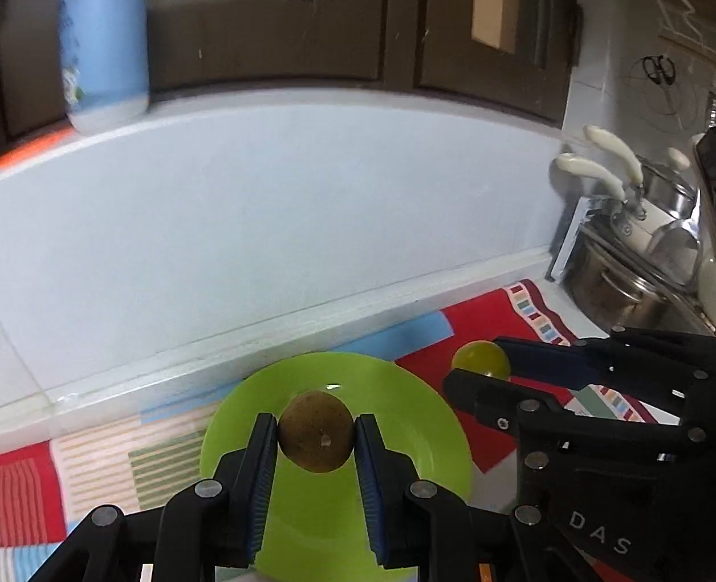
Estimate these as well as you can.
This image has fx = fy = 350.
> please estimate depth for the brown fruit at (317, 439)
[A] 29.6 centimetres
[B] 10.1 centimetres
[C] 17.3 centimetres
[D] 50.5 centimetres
[B] 10.1 centimetres
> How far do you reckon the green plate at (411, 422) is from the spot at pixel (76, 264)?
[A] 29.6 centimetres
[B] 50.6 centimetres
[A] 29.6 centimetres
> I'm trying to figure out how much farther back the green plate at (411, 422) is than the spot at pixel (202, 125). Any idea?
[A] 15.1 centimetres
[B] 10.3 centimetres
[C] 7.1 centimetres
[B] 10.3 centimetres
